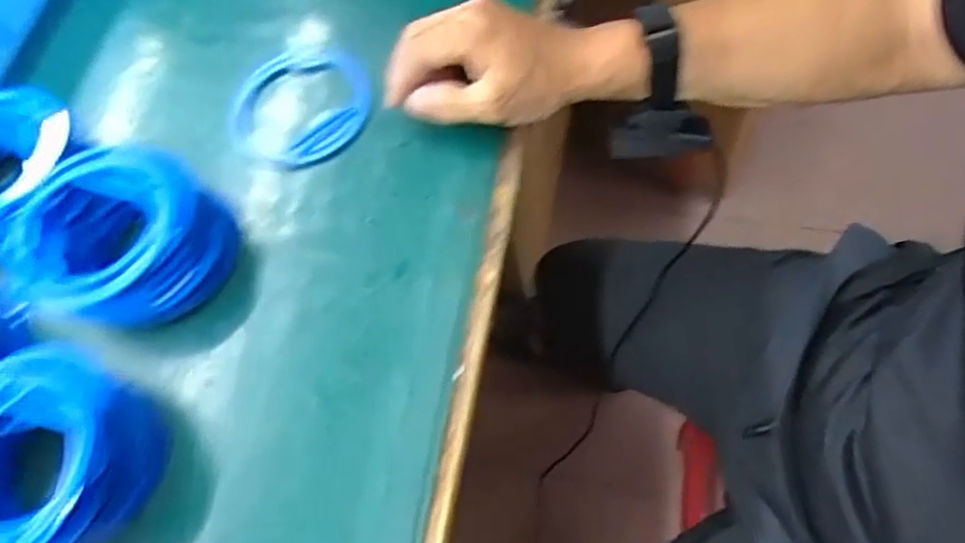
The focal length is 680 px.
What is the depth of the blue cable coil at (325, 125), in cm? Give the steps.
Endpoints: (231, 109), (373, 109)
Actual span ≈ 10.0 cm
Span in the image = 373 − 231 = 142 px
Depth = focal length × actual span ÷ span in the image = 680 × 10.0 ÷ 142 = 47.9 cm
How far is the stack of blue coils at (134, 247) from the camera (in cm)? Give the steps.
Endpoints: (0, 244), (240, 244)
Actual span ≈ 14.6 cm
Span in the image = 240 − 0 = 240 px
Depth = focal length × actual span ÷ span in the image = 680 × 14.6 ÷ 240 = 41.4 cm
